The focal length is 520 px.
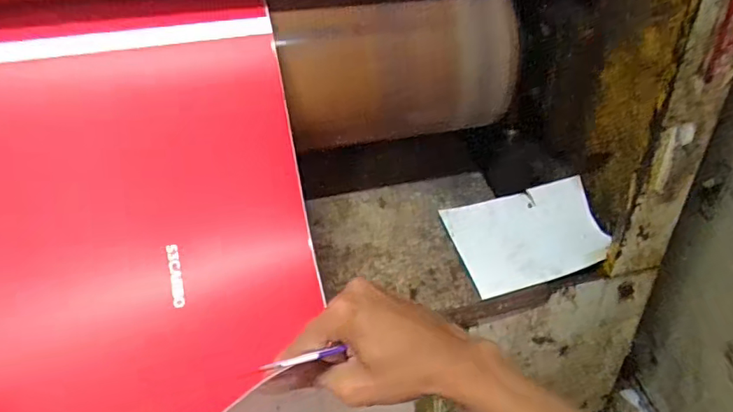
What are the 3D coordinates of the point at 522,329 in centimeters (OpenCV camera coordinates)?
(21.5, 17.0, 70.9)

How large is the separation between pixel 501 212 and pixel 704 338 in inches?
17.46

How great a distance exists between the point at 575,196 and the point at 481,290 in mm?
225

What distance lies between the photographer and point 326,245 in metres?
0.717

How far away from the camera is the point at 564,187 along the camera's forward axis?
76.0cm

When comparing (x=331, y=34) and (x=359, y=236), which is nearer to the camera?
(x=331, y=34)

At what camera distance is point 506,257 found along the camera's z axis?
2.291 feet

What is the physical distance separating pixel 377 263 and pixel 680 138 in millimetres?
391

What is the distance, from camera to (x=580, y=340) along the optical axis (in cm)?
75.3

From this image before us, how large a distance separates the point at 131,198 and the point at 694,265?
2.986 ft

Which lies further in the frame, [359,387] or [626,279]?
[626,279]

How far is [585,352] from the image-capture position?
771 mm

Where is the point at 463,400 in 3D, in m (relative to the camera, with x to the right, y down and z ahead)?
(0.062, 0.122, 0.328)

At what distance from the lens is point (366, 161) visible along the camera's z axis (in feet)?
2.587

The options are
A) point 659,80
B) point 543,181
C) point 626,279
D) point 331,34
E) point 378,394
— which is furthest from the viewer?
point 543,181

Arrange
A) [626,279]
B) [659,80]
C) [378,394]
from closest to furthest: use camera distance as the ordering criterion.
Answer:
1. [378,394]
2. [659,80]
3. [626,279]

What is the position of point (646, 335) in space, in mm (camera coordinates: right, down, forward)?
(552, 255, 1002)

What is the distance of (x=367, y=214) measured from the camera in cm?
76.3

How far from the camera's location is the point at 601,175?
28.53 inches

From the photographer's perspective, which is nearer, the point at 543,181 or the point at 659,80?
the point at 659,80

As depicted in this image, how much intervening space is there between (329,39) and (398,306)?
393 millimetres

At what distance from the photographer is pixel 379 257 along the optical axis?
707 millimetres

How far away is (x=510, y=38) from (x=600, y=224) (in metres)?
0.321
